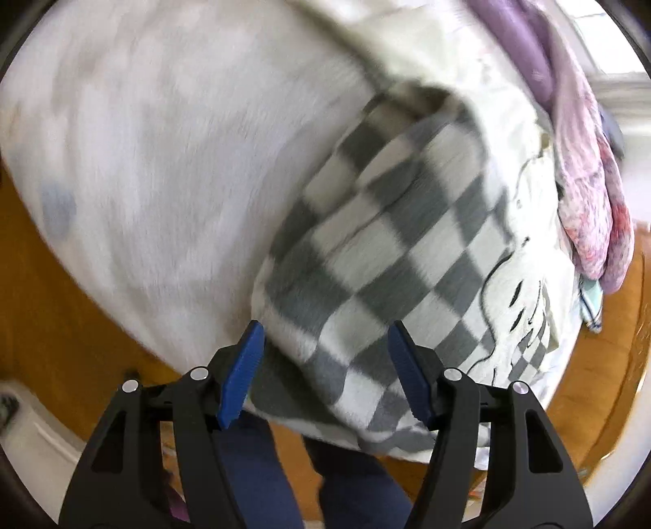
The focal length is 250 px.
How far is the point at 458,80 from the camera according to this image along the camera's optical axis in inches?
9.45

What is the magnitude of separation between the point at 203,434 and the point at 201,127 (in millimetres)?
214

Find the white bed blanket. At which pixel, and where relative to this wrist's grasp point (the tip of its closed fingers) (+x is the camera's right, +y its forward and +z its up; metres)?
(163,143), offset (-0.133, 0.027, 0.134)

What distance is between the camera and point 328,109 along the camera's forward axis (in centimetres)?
21.0

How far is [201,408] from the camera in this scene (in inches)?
2.39

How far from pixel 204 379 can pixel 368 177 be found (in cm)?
16.1

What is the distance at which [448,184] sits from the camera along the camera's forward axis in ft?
0.558

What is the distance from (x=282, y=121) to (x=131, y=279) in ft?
0.627

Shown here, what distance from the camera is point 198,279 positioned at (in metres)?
0.187

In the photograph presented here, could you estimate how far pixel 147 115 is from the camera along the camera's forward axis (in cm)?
14.8

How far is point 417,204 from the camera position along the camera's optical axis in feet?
0.543

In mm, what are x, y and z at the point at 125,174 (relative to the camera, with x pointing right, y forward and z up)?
(-166, 149, 73)

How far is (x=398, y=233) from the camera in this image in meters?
0.166

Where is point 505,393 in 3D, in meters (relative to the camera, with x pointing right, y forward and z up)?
(0.069, 0.067, -0.050)

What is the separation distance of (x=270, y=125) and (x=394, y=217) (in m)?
0.134

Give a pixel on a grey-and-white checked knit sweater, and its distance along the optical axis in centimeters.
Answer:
(399, 244), 16.7 centimeters
